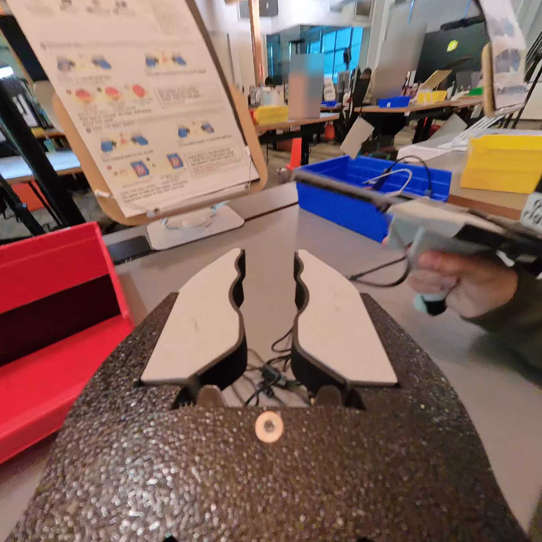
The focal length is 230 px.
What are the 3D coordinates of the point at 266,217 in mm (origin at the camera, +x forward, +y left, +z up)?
(603, 12, 141)

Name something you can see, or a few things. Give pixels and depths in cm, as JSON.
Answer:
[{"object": "grey table", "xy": [270, 231], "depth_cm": 54.2}, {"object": "hub", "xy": [337, 186], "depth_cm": 19.8}, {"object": "red bin", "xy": [44, 322], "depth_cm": 29.5}, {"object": "stand", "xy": [153, 117], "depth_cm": 41.4}, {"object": "yellow bin", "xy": [504, 164], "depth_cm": 55.8}, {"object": "blue bin", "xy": [346, 205], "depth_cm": 49.5}]

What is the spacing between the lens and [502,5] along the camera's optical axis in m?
0.83

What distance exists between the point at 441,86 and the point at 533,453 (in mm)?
5100

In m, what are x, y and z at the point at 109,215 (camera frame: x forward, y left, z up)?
(0.393, 0.279, 0.096)

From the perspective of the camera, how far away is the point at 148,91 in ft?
1.35

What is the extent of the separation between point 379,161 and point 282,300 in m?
0.49

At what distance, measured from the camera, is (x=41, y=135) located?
1.99m

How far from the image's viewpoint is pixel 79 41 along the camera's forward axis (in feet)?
1.20

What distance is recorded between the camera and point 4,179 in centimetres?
112.4

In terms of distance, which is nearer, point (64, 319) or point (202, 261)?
point (64, 319)

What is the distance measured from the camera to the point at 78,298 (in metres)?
0.30

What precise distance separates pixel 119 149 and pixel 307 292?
0.46 meters

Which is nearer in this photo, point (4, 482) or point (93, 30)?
point (4, 482)

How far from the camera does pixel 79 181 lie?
5.906ft

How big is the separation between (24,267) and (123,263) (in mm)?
142

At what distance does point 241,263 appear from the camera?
0.12m

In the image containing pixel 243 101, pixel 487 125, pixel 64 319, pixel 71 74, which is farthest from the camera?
pixel 487 125
